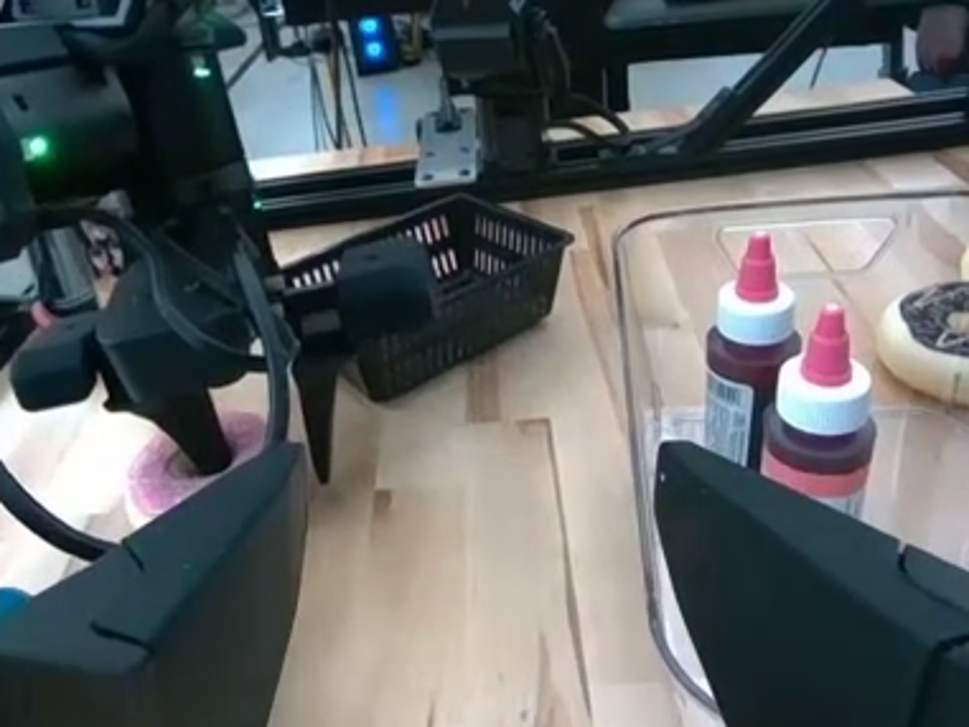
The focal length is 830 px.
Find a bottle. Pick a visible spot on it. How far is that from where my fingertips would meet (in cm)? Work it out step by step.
Where the fingertips would meet: pixel (488, 471), depth ≈ 11.0 cm
Bottle: pixel (820, 418), depth ≈ 25.7 cm
Forward = object depth − fingertip depth = 25.7 − 11.0 = 14.7 cm
Right of the fingertips ≈ 11.8 cm
Down from the fingertips ≈ 0.9 cm
Distance = √(forward² + right² + down²) = √(14.7² + 11.8² + 0.9²) = 18.9 cm
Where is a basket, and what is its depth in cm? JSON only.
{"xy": [464, 235], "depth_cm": 54.8}
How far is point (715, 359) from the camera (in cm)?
31.8
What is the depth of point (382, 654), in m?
0.318
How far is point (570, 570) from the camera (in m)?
0.338
